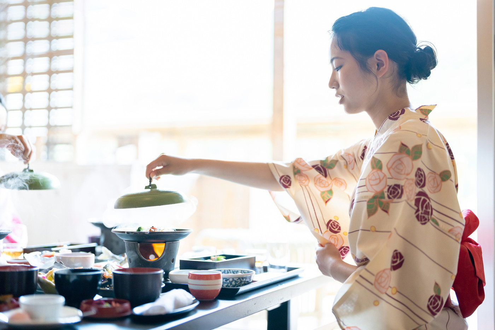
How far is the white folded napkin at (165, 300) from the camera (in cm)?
82.8
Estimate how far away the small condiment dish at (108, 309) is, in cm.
78.2
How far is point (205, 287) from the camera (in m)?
0.952
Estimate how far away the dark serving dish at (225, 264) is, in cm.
120.6
